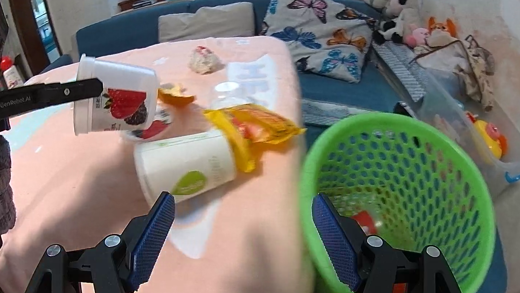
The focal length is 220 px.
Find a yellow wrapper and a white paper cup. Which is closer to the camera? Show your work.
Yellow wrapper: pixel (252, 124), depth ~ 23.7 cm
White paper cup: pixel (187, 171), depth ~ 18.2 cm
Compare the depths: 18.2 < 23.7
Answer: white paper cup
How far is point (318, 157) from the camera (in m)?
0.221
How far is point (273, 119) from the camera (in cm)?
24.7
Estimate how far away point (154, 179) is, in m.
0.169
